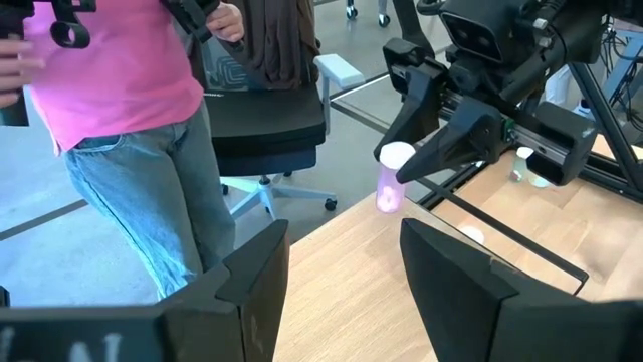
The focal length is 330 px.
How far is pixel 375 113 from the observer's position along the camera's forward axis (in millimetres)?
2481

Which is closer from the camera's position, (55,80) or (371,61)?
(55,80)

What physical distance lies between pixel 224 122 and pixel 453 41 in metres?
1.057

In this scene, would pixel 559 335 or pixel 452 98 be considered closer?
pixel 559 335

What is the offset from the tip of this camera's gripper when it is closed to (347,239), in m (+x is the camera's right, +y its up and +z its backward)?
(0.017, -0.042, -0.212)

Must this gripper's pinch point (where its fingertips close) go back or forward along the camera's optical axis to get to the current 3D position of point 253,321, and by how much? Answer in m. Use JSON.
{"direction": "back", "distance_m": 0.044}

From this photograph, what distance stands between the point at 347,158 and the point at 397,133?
1.774 meters

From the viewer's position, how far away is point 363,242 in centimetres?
31.8

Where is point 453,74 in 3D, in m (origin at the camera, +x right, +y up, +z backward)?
(0.106, 0.082, -0.254)

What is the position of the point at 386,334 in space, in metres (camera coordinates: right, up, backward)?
(0.052, -0.119, -0.246)

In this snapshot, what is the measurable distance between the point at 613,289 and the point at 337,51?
3.233 metres

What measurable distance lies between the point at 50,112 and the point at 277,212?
44.39 inches

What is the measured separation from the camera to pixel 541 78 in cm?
24.2

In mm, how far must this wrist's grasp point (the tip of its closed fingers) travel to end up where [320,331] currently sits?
172

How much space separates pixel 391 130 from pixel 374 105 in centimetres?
241.3

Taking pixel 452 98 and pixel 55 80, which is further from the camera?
pixel 55 80

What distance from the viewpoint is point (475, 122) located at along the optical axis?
0.227 meters

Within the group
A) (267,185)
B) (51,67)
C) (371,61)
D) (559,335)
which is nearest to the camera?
(559,335)

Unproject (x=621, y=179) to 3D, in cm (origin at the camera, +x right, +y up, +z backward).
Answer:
(53.4, -0.1, -56.3)

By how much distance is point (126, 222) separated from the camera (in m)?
0.821

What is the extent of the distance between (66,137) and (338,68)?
82.4 centimetres

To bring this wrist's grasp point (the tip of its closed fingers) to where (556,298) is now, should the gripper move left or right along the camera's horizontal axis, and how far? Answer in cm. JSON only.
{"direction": "right", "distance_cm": 3.2}

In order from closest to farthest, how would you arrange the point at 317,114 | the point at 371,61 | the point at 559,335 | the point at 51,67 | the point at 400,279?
the point at 559,335
the point at 400,279
the point at 51,67
the point at 317,114
the point at 371,61

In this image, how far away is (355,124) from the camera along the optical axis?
92.97 inches

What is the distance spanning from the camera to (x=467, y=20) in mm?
211

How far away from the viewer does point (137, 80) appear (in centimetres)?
66.4

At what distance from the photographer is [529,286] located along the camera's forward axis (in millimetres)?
62
